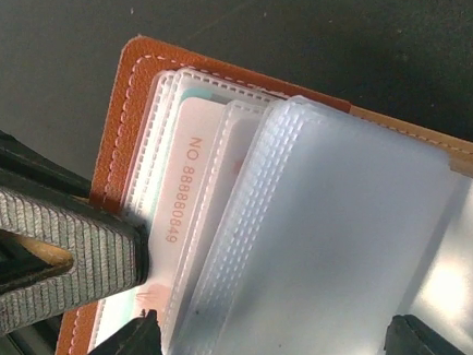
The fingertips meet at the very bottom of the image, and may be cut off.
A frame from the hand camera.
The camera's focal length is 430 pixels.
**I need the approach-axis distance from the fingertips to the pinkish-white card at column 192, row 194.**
Still 1.6cm.

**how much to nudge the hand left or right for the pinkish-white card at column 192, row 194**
I'd say 1.9cm to the left.

